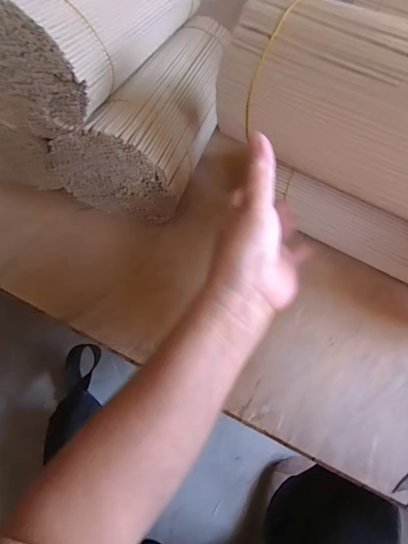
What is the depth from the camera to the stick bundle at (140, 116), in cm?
46.8
